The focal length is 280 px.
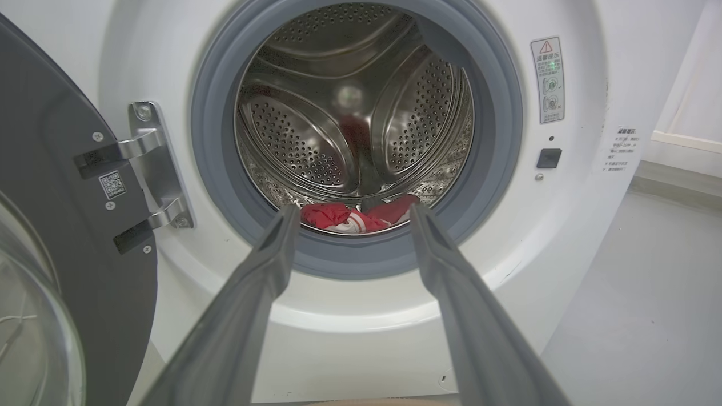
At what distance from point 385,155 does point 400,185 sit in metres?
0.09

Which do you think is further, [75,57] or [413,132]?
[413,132]

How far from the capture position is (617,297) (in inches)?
29.43

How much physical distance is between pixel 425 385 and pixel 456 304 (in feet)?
1.76

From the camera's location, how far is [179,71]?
250 mm

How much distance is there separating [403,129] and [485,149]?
15.48 inches

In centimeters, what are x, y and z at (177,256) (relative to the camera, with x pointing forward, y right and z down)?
(33.9, -22.2, 6.4)

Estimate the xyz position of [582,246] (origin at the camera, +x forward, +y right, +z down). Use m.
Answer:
(0.352, 0.280, 0.056)

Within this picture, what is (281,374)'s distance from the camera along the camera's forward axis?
46.2 centimetres

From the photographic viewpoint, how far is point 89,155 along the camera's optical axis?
216mm

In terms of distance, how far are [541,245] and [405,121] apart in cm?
43.3

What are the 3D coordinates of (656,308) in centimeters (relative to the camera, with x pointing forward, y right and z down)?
(71.0, 77.6, 27.9)

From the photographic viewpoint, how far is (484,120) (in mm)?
306

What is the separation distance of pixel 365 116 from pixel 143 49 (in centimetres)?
47.4

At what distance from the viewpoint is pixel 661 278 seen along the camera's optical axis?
0.80 meters

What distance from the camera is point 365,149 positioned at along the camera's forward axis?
2.318ft

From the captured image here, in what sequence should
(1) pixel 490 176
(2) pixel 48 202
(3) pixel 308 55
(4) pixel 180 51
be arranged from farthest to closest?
1. (3) pixel 308 55
2. (1) pixel 490 176
3. (4) pixel 180 51
4. (2) pixel 48 202

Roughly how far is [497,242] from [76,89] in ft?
1.47

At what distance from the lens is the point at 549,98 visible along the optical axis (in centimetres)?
27.5

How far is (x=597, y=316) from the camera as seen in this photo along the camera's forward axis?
2.288ft

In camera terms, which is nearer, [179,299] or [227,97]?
[227,97]

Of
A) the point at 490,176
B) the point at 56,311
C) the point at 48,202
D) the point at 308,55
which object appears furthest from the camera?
the point at 308,55
